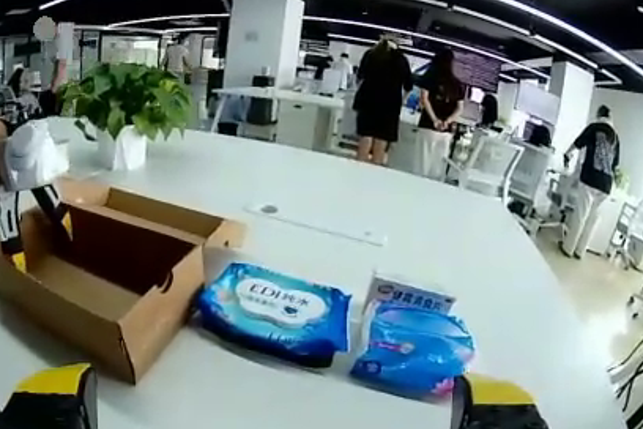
the cardboard shoe box camera depth - 0.411 metres
length (the blue soft pack at (x=287, y=317)) - 0.174 metres
closest between the potted plant at (x=133, y=103) and the blue soft pack at (x=287, y=317) - the blue soft pack
